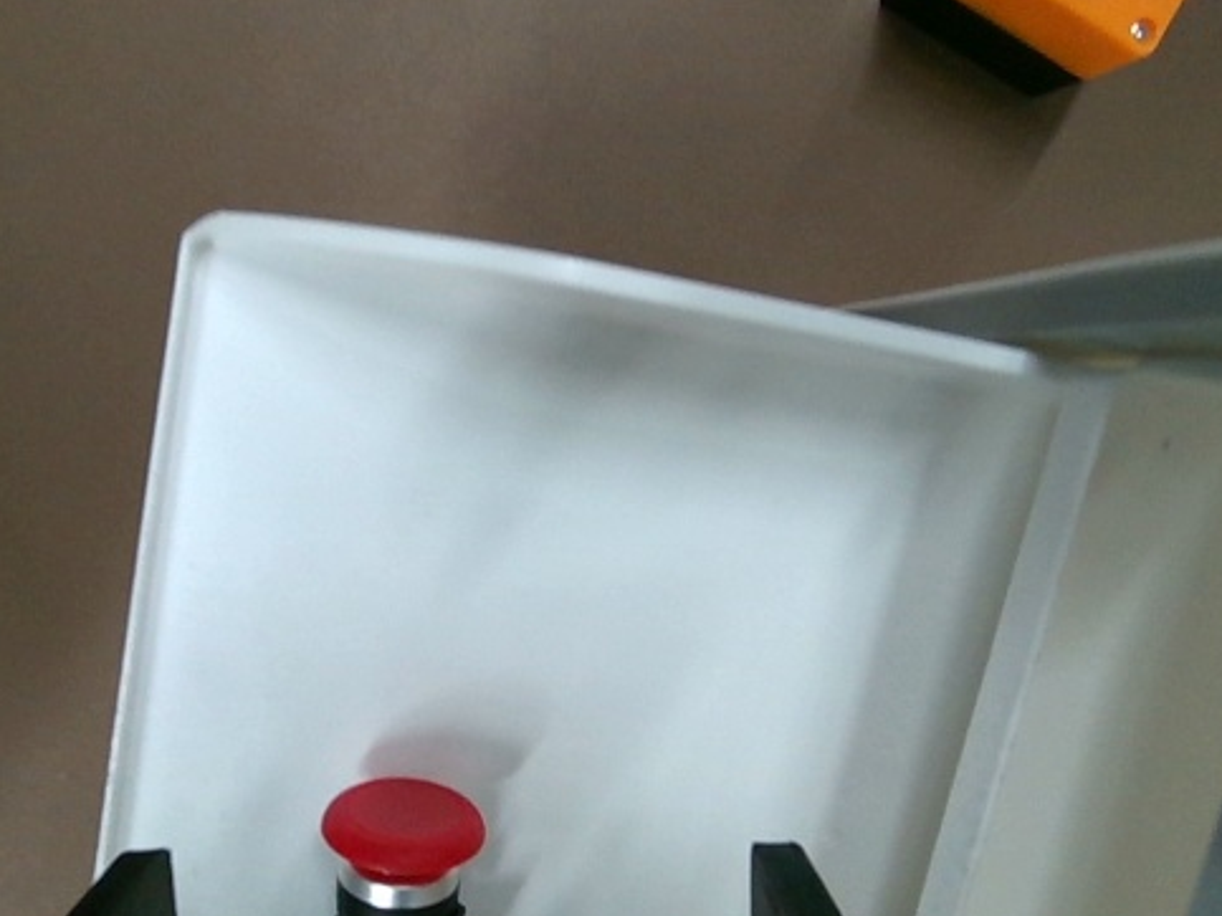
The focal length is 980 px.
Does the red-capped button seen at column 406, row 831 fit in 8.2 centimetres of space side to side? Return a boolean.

True

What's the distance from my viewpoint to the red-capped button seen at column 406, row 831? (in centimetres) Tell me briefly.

About 22.5 centimetres.

